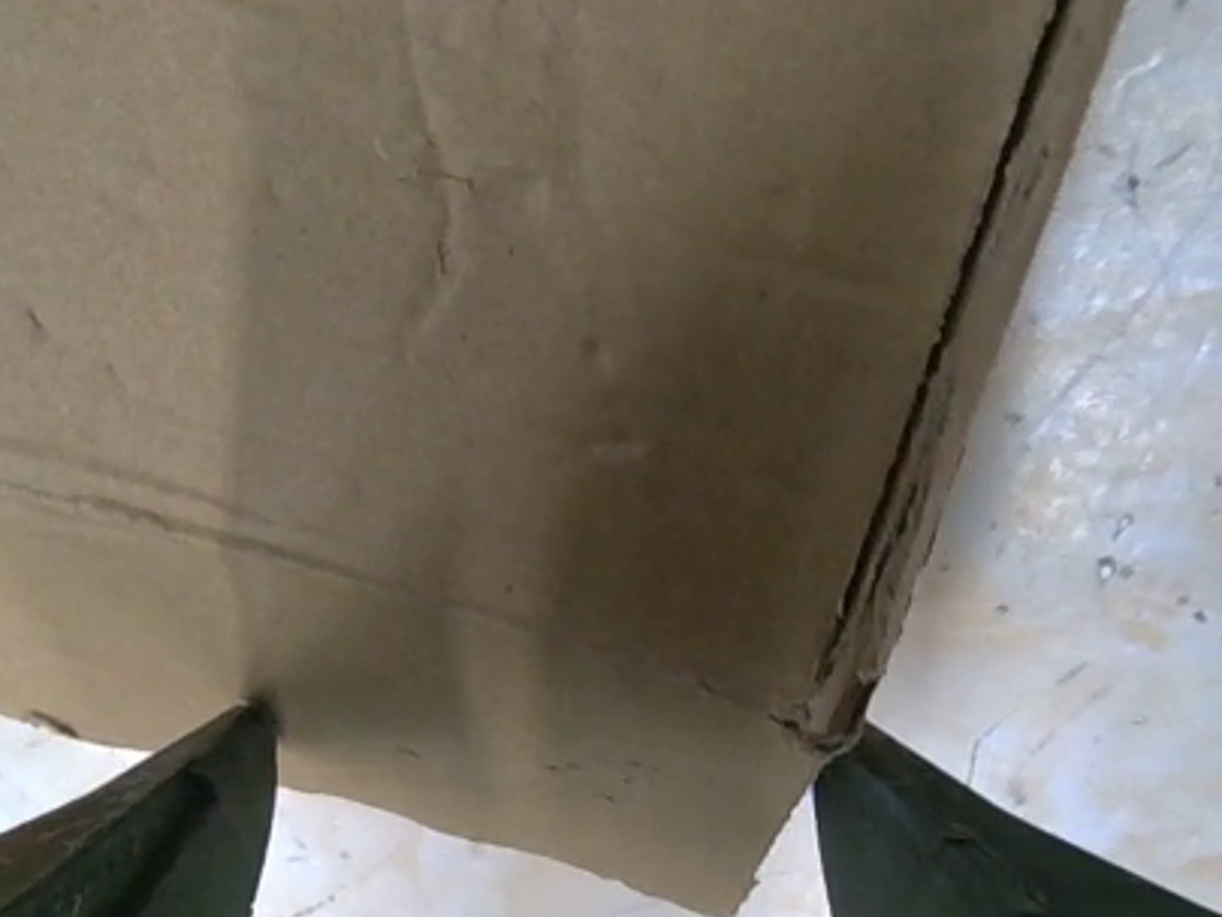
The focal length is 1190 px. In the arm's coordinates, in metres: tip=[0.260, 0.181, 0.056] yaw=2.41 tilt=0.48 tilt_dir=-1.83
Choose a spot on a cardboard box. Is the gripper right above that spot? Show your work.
Cardboard box: pixel (417, 300)
Spot straight below the gripper: (531, 749)
Offset right in the image ≈ -0.008 m
Offset up in the image ≈ 0.059 m
Image right, in the arm's axes = (cos(yaw), sin(yaw)) = (cos(2.41), sin(2.41)) = (-0.744, 0.668)
Image up, in the arm's axes = (-sin(yaw), cos(yaw)) = (-0.668, -0.744)
Move = offset right * image right + offset up * image up = -0.008 * (-0.744, 0.668) + 0.059 * (-0.668, -0.744) = (-0.033, -0.049) m
Target = tip + move = (0.260, 0.181) + (-0.033, -0.049) = (0.227, 0.132) m
Distance to move = sqrt((-0.033)^2 + (-0.049)^2) = 0.059 m
Lined up (within 0.02 m)? 0.059 >= 0.02, so no
